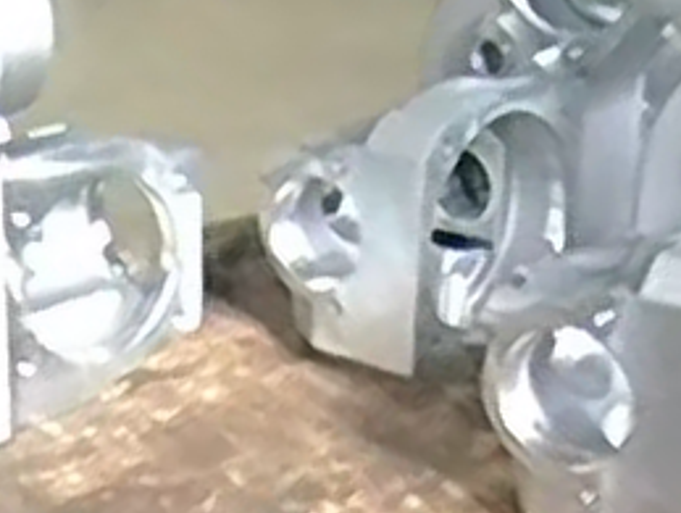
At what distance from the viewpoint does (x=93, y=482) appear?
1.032 meters

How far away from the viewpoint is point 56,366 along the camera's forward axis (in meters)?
1.102

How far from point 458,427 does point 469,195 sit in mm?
267

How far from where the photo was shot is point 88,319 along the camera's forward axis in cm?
120.5

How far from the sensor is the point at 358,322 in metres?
1.170

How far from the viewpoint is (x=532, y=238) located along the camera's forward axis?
125.3cm

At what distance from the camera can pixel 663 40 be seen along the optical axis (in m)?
1.269

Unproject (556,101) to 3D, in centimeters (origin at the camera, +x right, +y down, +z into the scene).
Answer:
(14.4, -10.4, 121.0)

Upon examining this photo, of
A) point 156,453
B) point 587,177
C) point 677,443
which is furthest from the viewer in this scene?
point 587,177

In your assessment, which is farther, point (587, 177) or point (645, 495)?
point (587, 177)

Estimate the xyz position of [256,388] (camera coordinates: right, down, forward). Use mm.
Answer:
(-55, 86, 1165)

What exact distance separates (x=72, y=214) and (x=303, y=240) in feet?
0.531

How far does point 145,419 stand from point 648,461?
0.351 m

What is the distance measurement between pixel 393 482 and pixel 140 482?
14.7 centimetres

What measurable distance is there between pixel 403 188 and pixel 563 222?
136 mm

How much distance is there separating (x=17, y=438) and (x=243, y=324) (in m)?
0.226

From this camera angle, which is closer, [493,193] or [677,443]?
[677,443]

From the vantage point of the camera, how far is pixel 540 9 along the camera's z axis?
1.280 m

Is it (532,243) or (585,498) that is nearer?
(585,498)

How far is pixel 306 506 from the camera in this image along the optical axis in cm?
100.9

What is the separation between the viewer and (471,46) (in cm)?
128.3

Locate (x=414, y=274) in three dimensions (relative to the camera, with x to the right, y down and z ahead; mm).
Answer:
(46, 12, 1142)

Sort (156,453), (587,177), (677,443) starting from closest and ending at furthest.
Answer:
1. (677,443)
2. (156,453)
3. (587,177)
